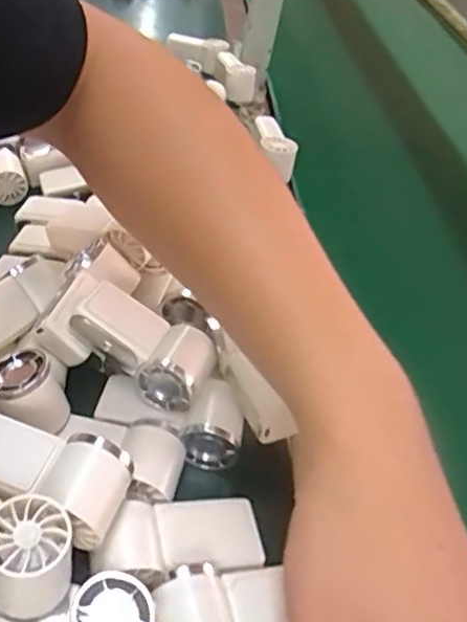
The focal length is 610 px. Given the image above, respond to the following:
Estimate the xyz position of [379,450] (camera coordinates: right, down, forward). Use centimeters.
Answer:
(5.5, 5.4, 25.8)

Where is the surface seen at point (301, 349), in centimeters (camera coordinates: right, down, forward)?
(2.6, 1.5, 26.1)

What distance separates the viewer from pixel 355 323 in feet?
0.91

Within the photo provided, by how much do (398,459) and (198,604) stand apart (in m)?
0.13

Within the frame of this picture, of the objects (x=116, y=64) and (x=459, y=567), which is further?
(x=116, y=64)

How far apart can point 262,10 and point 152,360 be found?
22.45 inches

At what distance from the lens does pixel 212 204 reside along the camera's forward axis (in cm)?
28.2

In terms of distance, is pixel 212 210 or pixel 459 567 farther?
pixel 212 210

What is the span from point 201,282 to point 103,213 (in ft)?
0.70

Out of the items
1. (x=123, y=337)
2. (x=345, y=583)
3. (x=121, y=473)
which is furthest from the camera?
(x=123, y=337)

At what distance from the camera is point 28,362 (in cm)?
36.0

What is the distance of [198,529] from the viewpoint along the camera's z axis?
0.35 m

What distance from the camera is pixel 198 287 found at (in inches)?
12.35

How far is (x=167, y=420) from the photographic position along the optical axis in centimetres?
38.4

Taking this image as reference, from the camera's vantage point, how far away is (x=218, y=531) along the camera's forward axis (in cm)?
35.0

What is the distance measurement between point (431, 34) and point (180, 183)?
1069 mm

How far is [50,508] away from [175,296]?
18.3cm

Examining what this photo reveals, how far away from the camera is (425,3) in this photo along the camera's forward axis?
4.064 ft

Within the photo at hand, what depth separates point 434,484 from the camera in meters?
0.26

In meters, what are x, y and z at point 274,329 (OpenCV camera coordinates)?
(0.016, 0.007, 0.265)

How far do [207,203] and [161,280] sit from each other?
0.621 feet

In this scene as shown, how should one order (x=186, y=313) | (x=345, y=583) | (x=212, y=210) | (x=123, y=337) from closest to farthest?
(x=345, y=583), (x=212, y=210), (x=123, y=337), (x=186, y=313)
